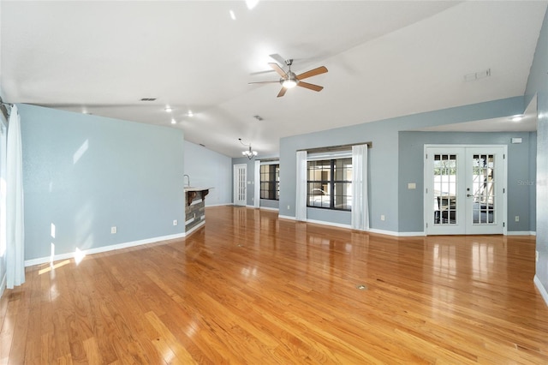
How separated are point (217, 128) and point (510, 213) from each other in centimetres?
775

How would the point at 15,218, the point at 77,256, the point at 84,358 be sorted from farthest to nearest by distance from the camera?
the point at 77,256 → the point at 15,218 → the point at 84,358

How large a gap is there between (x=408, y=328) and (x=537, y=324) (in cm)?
118

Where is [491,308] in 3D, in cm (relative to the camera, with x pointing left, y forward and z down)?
(-219, 241, 126)

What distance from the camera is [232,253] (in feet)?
13.8

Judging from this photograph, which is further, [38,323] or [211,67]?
[211,67]

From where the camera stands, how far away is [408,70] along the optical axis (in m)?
3.67

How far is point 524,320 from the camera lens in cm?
221

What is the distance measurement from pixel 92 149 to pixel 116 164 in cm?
44

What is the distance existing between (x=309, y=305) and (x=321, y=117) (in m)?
4.53

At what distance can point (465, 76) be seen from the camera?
3682mm

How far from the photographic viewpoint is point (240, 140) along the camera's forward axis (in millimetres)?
8641

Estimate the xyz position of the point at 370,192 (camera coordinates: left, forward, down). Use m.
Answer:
(-2.37, 5.87, 0.24)

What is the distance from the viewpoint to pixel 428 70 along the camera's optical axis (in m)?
3.63

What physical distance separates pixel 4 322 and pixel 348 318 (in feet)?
10.4

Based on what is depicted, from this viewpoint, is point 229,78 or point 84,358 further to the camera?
point 229,78

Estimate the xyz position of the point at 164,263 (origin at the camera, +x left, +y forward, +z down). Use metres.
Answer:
(1.69, 3.70, 1.25)

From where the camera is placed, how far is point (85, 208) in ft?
13.5

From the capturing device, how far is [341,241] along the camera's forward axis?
16.5ft

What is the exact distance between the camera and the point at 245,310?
7.81ft

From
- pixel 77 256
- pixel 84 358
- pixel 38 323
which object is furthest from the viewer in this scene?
pixel 77 256

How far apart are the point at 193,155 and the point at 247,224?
16.2ft

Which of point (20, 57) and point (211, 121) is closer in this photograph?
point (20, 57)
